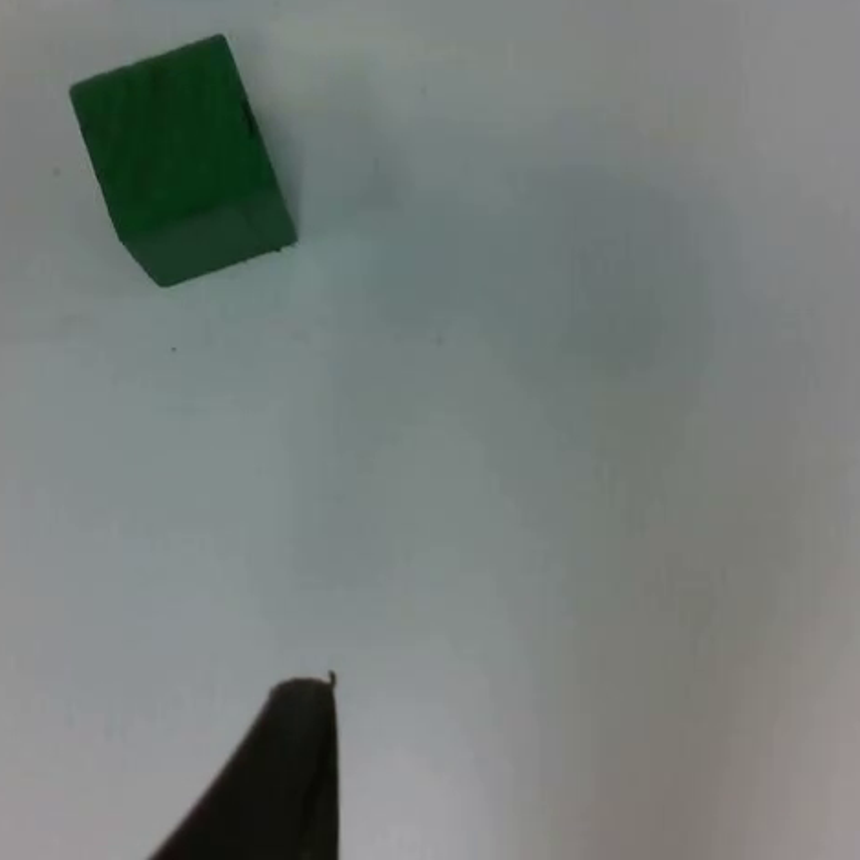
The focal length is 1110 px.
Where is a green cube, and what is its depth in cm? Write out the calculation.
Pixel: (169, 123)
Edges: (146, 60), (218, 268)
Apparent size = √((218 − 146)² + (268 − 60)²) = 220 px
Actual size ≈ 6.6 cm
Depth = focal length × actual size / apparent size = 1110 × 6.6 / 220 = 33.3 cm
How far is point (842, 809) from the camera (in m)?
0.334
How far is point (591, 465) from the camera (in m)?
0.355
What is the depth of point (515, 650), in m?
0.346
